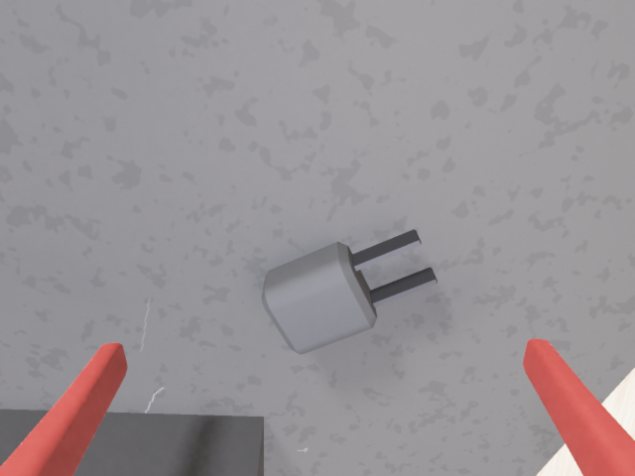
(1) Depth of the point at column 51, row 73 from the viewer (cm)? Round it. Tell me briefly.
Solution: It's roughly 11 cm from the lens.
(2) Estimate how far from the lens the charger @ column 334, row 293 is. (in cm) Round it. Tell me briefly.
Solution: I'd say 12 cm.
(3) The point at column 1, row 80 is how far from the charger @ column 334, row 293 (cm)? Round it. Tell me briefly.
Solution: It comes to 9 cm.
